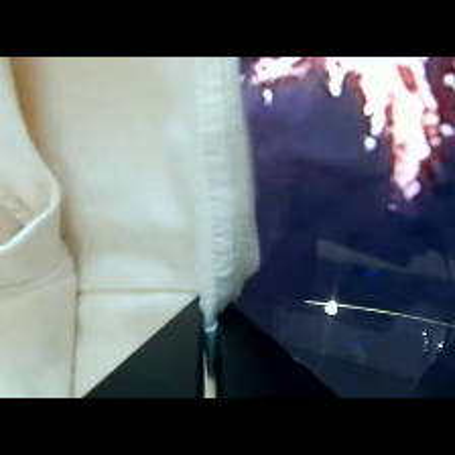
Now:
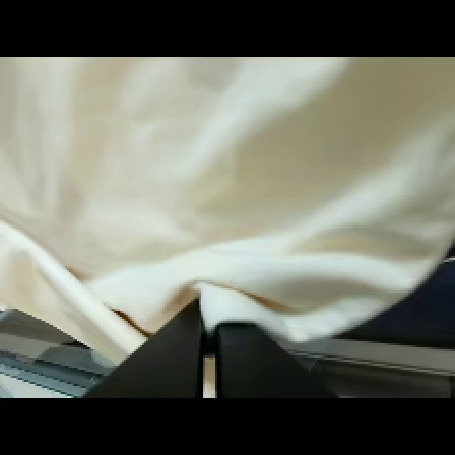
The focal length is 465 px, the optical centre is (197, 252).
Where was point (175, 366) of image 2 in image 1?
on the gripper
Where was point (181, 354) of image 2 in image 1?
on the gripper
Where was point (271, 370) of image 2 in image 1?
on the gripper
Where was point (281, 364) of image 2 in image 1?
on the gripper
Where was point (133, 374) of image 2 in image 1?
on the gripper
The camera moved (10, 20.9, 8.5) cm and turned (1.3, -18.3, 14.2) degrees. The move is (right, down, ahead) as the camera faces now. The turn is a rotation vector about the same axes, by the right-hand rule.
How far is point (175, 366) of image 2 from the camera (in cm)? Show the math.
Match in image 1: it moves with the camera, so can't triangulate
Depth by eye ≈ 11.0 cm
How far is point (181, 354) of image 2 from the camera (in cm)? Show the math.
Match in image 1: it moves with the camera, so can't triangulate
Depth by eye ≈ 11.7 cm
